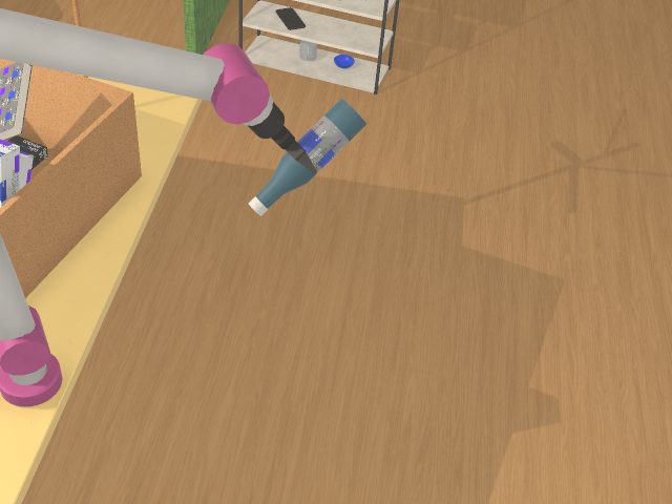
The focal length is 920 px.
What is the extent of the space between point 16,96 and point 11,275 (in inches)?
19.02

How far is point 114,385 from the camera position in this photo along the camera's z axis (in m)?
2.478

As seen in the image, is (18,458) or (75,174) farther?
(75,174)

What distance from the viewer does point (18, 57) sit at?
3.723ft

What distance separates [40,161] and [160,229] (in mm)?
927

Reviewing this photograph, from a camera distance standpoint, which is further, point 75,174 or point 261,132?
point 75,174

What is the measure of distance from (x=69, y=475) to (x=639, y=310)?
1728mm

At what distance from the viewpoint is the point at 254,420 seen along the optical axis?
242.9 cm

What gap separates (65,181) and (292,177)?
50.2cm

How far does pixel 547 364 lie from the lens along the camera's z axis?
263.8cm

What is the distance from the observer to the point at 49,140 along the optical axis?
2.045m

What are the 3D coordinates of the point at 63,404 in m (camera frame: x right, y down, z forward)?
(-0.473, 0.265, 1.590)

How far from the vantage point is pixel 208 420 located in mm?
2419

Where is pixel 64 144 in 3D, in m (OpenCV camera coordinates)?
(-0.602, -0.239, 2.034)

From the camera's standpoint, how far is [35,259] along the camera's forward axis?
1.724 metres

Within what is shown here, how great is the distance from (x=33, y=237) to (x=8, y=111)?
0.243 metres

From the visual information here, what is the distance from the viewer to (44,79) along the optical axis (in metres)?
1.927

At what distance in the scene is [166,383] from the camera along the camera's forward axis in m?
2.495

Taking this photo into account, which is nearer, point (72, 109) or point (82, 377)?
point (72, 109)

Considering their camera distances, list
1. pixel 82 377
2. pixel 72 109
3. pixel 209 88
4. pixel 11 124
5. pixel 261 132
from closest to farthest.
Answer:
pixel 209 88, pixel 261 132, pixel 11 124, pixel 72 109, pixel 82 377

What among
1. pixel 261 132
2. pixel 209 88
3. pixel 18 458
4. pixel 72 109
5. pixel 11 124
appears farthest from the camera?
pixel 72 109

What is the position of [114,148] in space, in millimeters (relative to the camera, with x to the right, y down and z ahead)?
(-451, -211, 1868)

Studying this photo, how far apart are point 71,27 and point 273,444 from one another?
145.9 cm
